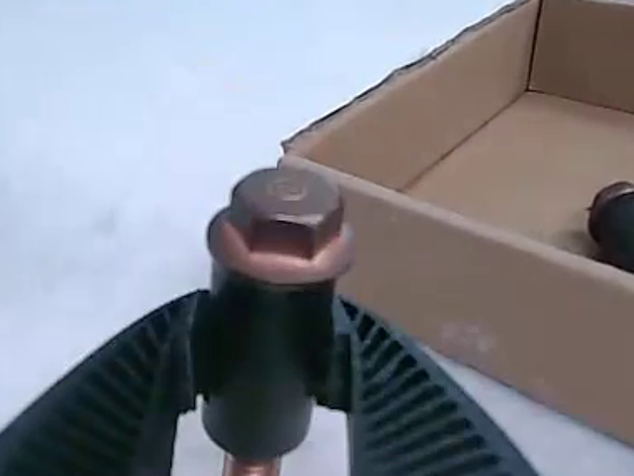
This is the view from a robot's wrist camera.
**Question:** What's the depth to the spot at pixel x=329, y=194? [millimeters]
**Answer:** The spot at pixel x=329, y=194 sits about 111 mm away.

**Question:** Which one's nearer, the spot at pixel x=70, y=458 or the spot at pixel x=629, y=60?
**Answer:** I'd say the spot at pixel x=70, y=458.

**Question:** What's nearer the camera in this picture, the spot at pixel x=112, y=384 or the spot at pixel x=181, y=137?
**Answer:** Pretty sure it's the spot at pixel x=112, y=384.

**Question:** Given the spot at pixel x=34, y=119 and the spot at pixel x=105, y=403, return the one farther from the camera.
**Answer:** The spot at pixel x=34, y=119.

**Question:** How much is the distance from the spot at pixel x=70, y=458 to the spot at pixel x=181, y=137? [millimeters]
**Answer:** Around 229 mm, point to point.

